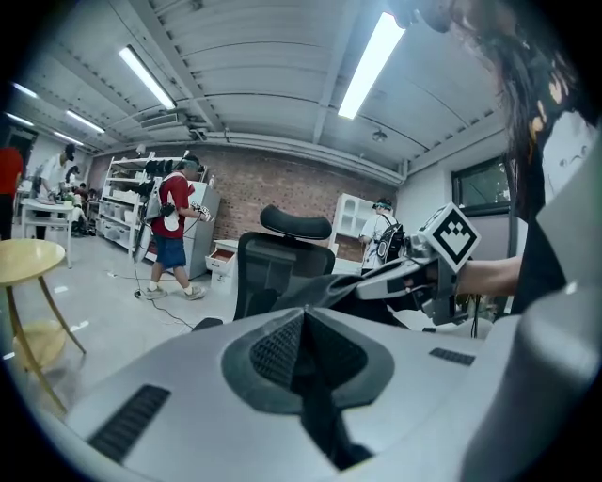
Range to pixel (x=288, y=211) (feet)? Use a full sentence. In this image, the depth of pixel (x=288, y=211) is roughly 8.1 feet.
How far is pixel (x=200, y=313) from where the picture was taken (feet)? Use a full sentence. Measured from the camera, pixel (x=200, y=313) is 4.2 feet away.
Is the camera more than 4 feet away from pixel (x=348, y=148)? Yes
Is pixel (x=354, y=255) more distant from the camera than 19 feet? No
camera to pixel (x=259, y=166) distance pls
Measure in feet. Use a full sentence. The photo places pixel (x=259, y=166) at a depth of 7.9 feet.
